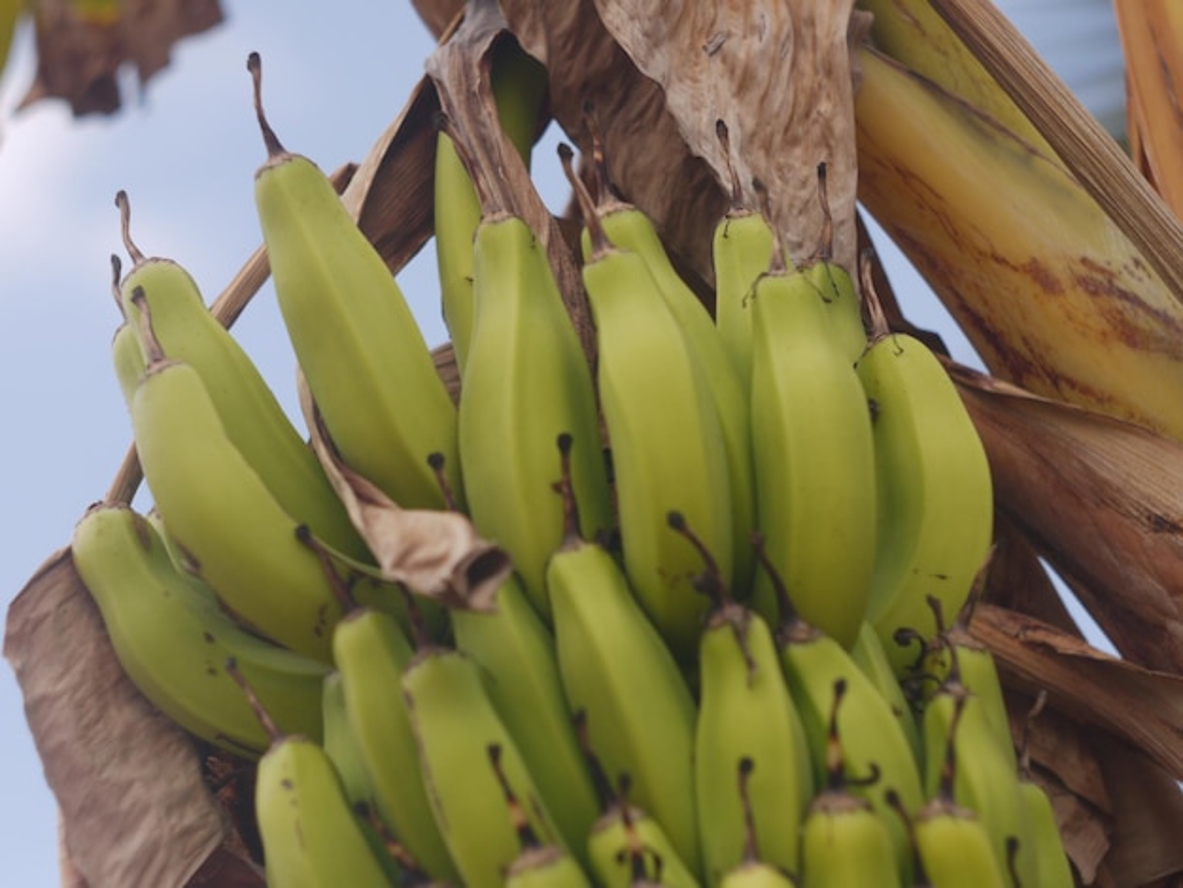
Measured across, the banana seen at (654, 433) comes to 3.5 cm.
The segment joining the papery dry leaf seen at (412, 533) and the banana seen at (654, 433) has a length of 10.3 cm.
